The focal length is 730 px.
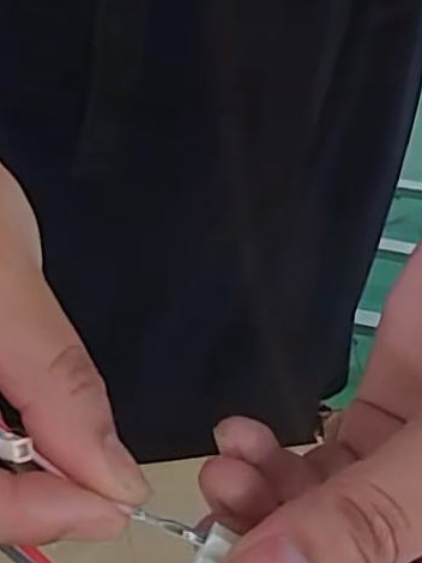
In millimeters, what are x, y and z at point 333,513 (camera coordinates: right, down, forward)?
(23, 43, 134)

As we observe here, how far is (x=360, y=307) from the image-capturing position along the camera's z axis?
58.9cm

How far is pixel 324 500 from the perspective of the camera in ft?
0.450

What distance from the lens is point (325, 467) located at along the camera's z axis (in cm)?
18.1

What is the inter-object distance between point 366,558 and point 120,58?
0.954ft

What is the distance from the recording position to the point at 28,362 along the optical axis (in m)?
0.147

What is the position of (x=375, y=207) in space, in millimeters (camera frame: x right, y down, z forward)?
(111, -47, 533)

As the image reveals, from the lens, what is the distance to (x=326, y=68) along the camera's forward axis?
16.79 inches

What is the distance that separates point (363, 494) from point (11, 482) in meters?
0.066

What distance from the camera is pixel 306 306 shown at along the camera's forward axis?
52.1 centimetres

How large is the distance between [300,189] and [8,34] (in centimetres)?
19.4

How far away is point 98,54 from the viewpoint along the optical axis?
364 millimetres

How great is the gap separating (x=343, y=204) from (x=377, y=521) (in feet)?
1.268

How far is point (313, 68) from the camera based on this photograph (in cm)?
41.9

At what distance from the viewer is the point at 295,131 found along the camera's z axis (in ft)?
1.434

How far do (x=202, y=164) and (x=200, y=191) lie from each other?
0.015 meters

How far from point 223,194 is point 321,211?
0.093 meters

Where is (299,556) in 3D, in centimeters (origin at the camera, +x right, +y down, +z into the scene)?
(1.6, 5.0, 13.1)
